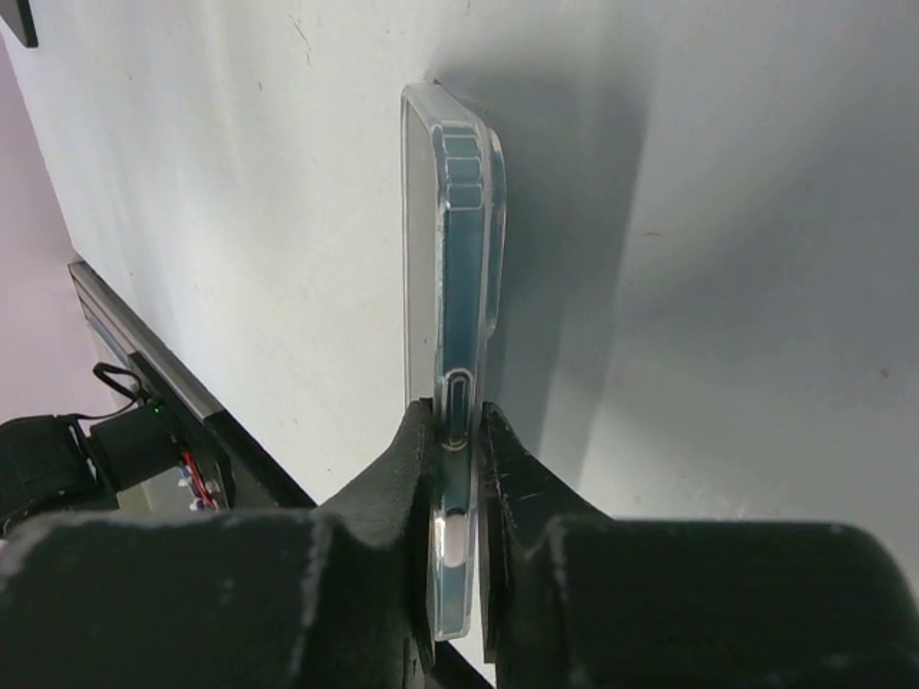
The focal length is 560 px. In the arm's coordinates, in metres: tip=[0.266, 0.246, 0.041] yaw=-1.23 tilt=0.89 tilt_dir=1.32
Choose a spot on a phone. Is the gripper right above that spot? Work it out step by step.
Phone: pixel (461, 259)
Where the gripper would land: (534, 373)
Gap right in the picture ≈ 0.020 m, ignoring height (the point only appears left of the landing spot because of the viewpoint)
Gap up in the picture ≈ 0.049 m
Picture right, in the arm's axes = (cos(yaw), sin(yaw)) = (cos(-1.23), sin(-1.23)) = (0.334, -0.942)
Picture up, in the arm's axes = (-sin(yaw), cos(yaw)) = (0.942, 0.334)
Move = gap right * picture right + gap up * picture up = 0.020 * (0.334, -0.942) + 0.049 * (0.942, 0.334) = (0.053, -0.002) m
New position = tip + move = (0.266, 0.246) + (0.053, -0.002) = (0.319, 0.244) m
Distance to move = sqrt(0.053^2 + (-0.002)^2) = 0.053 m
Lined up (within 0.02 m)? 0.053 >= 0.02, so no
